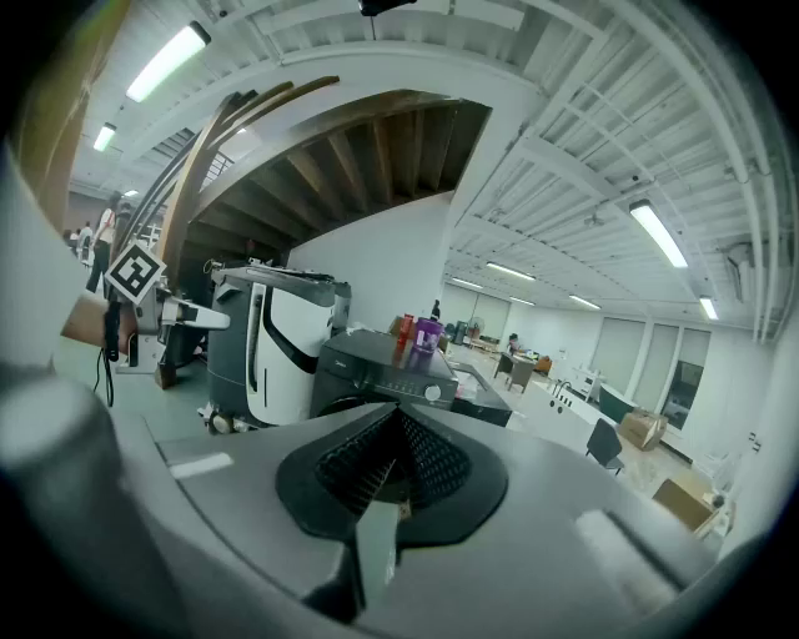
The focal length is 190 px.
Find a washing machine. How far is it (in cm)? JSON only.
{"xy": [365, 367], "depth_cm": 71.0}
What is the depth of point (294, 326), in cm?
86.3
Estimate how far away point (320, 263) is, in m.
2.083
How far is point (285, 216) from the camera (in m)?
1.540
